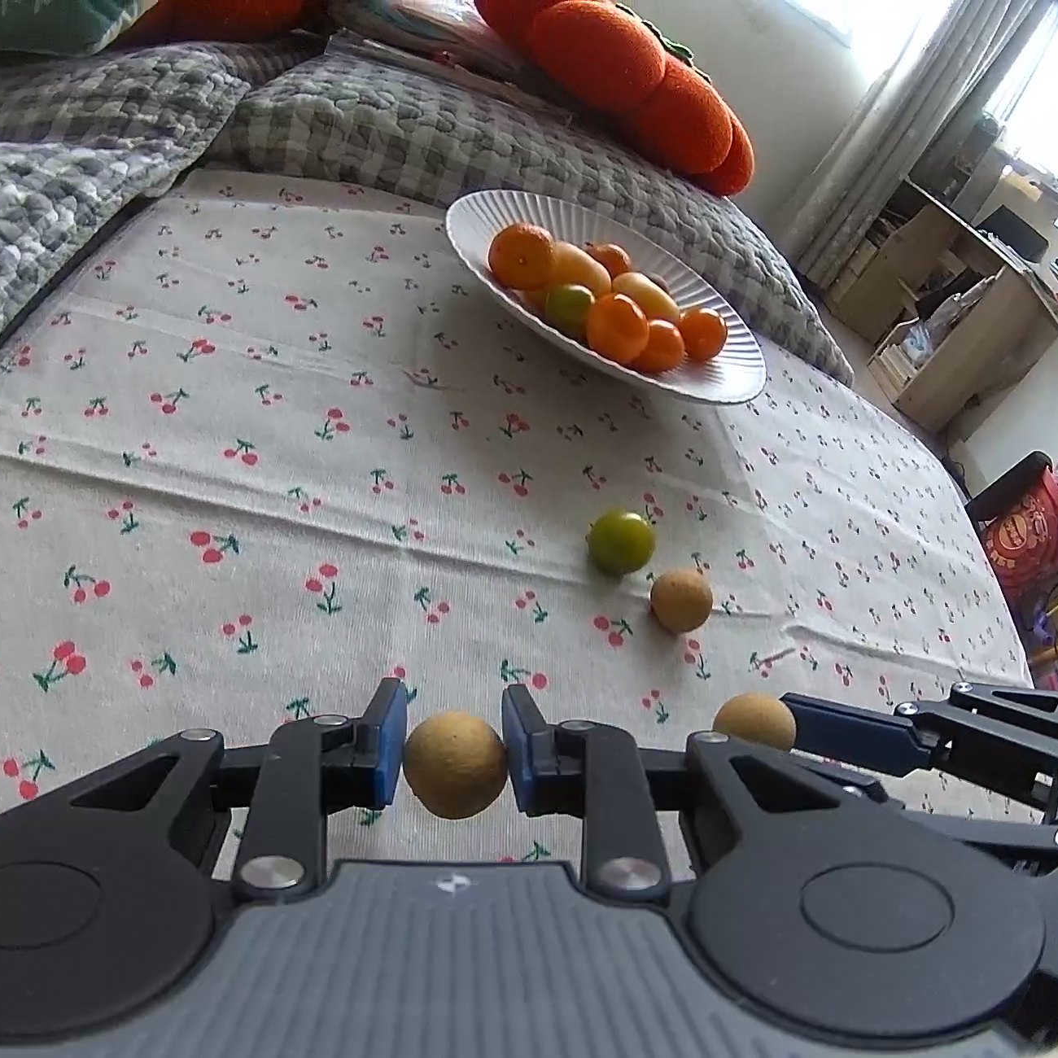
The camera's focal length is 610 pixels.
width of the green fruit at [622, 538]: 27 millimetres
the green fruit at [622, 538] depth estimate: 235 millimetres
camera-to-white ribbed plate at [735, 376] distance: 319 millimetres
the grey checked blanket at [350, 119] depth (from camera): 346 millimetres
